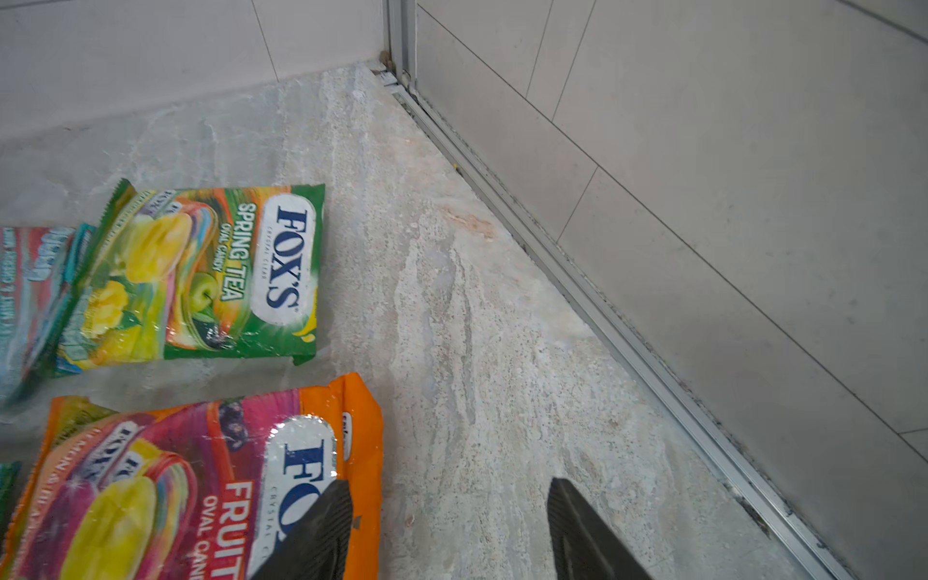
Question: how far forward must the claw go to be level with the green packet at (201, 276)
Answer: Around 5.2 inches forward.

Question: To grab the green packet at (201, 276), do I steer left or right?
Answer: I'd say left.

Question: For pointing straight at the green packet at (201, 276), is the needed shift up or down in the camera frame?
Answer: Up, in the camera frame.

